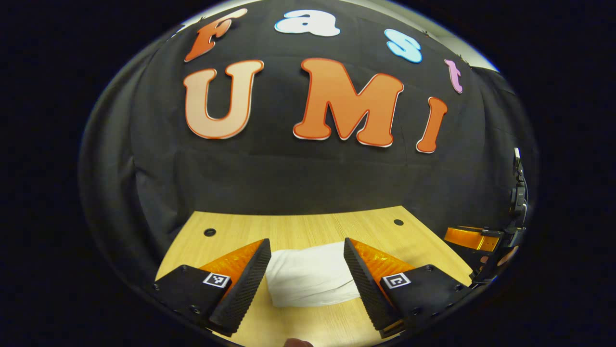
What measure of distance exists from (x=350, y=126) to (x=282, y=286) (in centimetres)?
58.5

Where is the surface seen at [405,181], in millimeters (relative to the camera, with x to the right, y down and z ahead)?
(451, 25, 607)

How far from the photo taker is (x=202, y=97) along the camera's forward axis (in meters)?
0.36

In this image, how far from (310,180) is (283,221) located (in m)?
0.26

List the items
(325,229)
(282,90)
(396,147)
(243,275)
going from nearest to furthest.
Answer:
(243,275), (282,90), (396,147), (325,229)

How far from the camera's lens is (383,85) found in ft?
1.18

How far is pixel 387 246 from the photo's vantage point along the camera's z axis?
50.0 cm

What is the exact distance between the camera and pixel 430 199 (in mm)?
617

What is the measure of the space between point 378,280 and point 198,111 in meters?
0.63

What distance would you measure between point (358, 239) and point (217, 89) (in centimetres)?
81.8

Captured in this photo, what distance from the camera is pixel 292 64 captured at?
1.162ft

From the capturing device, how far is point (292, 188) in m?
0.61

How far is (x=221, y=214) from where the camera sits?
0.65m

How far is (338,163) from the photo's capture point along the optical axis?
0.55 m

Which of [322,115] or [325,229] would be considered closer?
[322,115]

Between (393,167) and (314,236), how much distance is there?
45.0 cm

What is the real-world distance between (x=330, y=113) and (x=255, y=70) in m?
0.29

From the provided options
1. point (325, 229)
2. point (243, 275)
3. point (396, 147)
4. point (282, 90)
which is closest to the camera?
point (243, 275)

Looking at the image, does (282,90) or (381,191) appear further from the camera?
(381,191)

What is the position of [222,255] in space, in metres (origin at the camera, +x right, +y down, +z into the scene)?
(-0.298, 0.309, 0.412)

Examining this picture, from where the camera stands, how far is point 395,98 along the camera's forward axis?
38.5 cm

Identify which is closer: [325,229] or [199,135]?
[199,135]

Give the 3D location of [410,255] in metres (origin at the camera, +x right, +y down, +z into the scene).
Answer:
(0.405, 0.349, 0.432)
